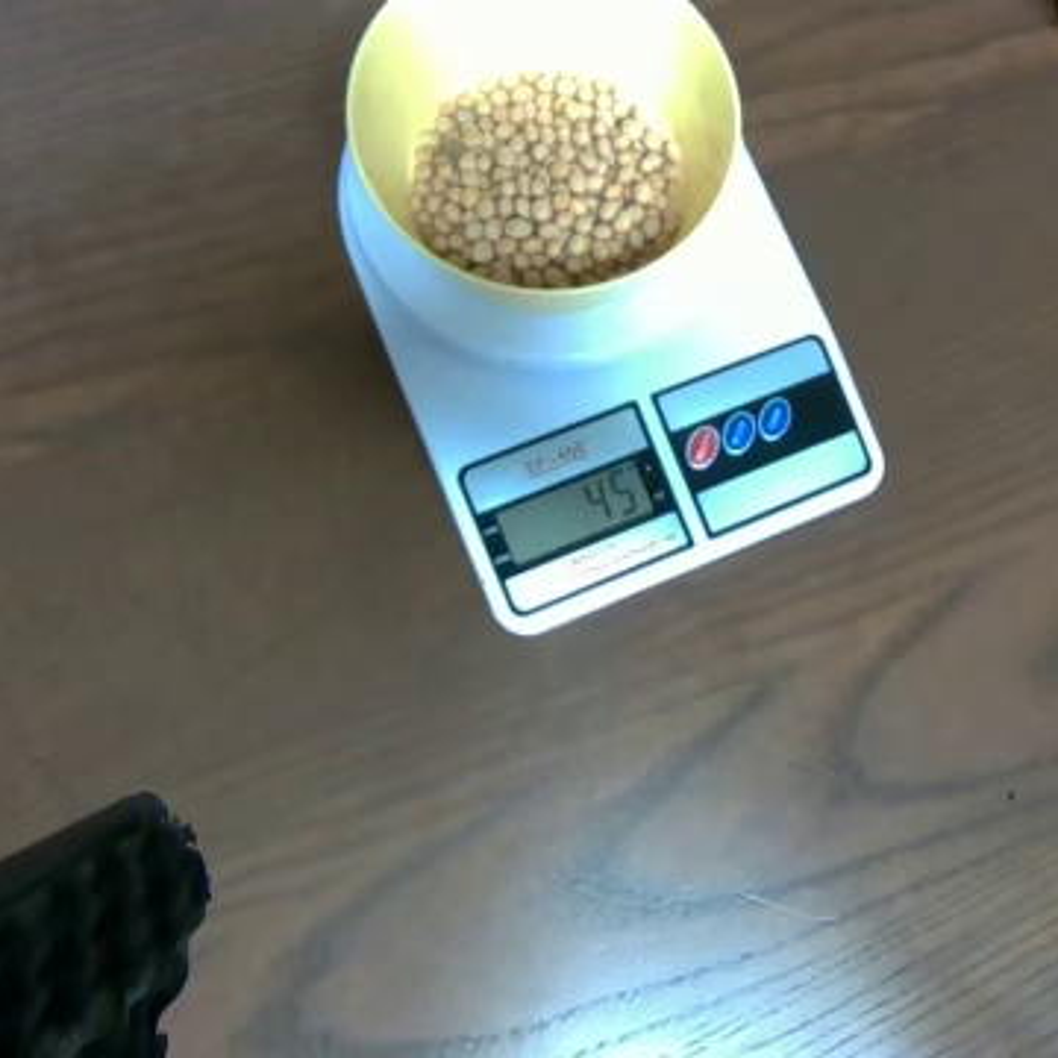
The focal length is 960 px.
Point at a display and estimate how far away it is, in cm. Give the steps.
Position in the image: (603, 501)
Endpoints: (507, 539), (643, 485)
Apparent size = sqrt((643 - 507)^2 + (539 - 485)^2) = 146 px
Actual size ≈ 5.1 cm
Distance = focal length * actual size / apparent size = 960 * 5.1 / 146 = 33.5 cm
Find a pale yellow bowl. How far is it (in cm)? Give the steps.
Position in the image: (448, 48)
Endpoints: (354, 155), (736, 155)
Apparent size = 736 - 354 = 382 px
Actual size ≈ 11.5 cm
Distance = focal length * actual size / apparent size = 960 * 11.5 / 382 = 28.9 cm
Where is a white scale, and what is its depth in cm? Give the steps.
Position in the image: (650, 430)
Endpoints: (409, 406), (791, 253)
Apparent size = sqrt((791 - 409)^2 + (406 - 253)^2) = 412 px
Actual size ≈ 14.9 cm
Distance = focal length * actual size / apparent size = 960 * 14.9 / 412 = 34.7 cm
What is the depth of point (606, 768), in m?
0.33
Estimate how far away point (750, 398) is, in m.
0.34
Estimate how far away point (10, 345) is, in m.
0.34
